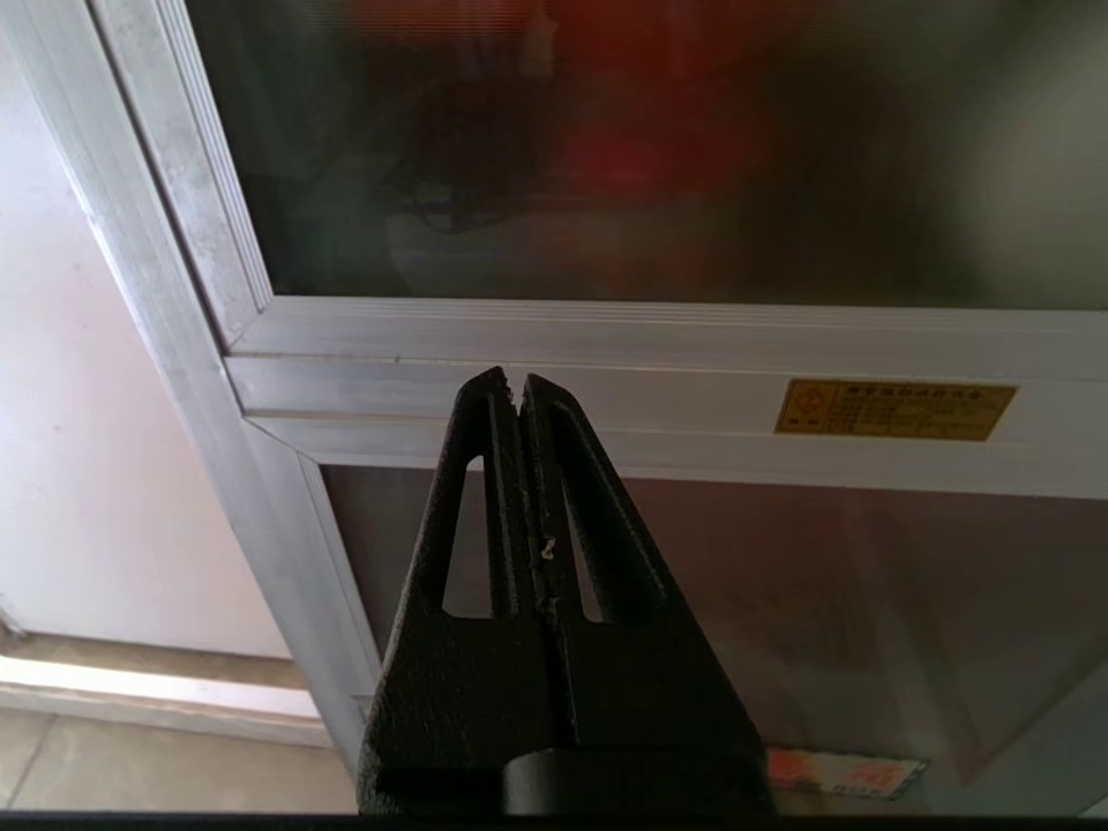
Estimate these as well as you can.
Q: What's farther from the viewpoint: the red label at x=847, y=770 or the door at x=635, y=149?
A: red label
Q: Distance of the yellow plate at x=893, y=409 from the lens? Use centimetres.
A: 31
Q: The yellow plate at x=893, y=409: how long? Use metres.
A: 0.09
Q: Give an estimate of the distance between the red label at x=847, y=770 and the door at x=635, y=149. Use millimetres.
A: 547
